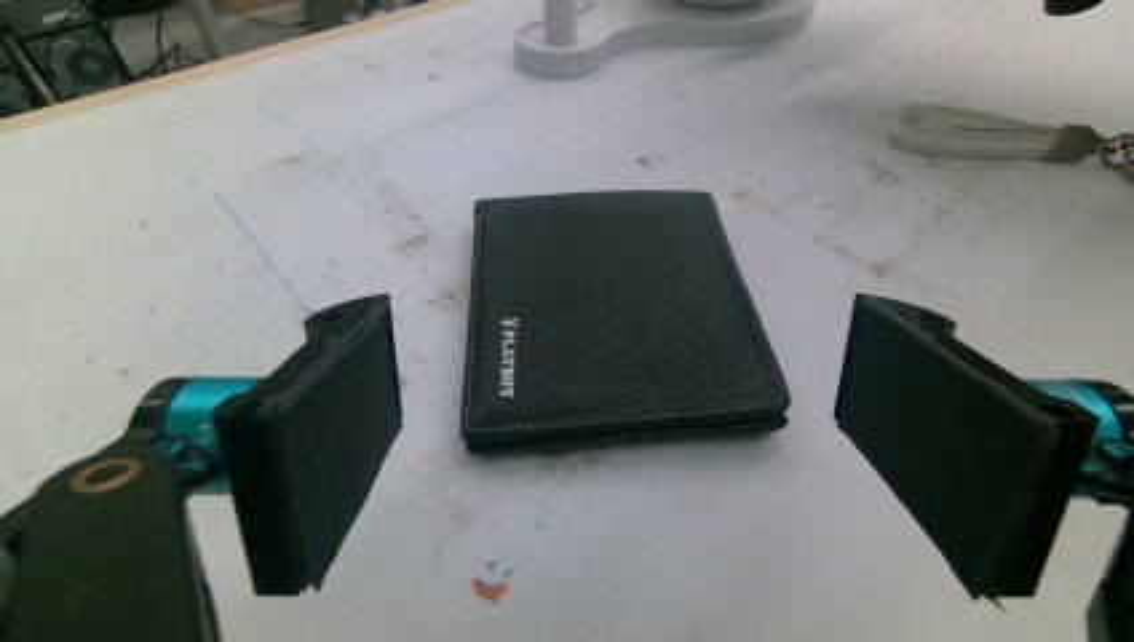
(1) how wide is the wallet, more than 4 cm? Return a boolean.
Solution: true
(2) Work out how far the wallet is from the camera's viewpoint.
Solution: about 20 cm
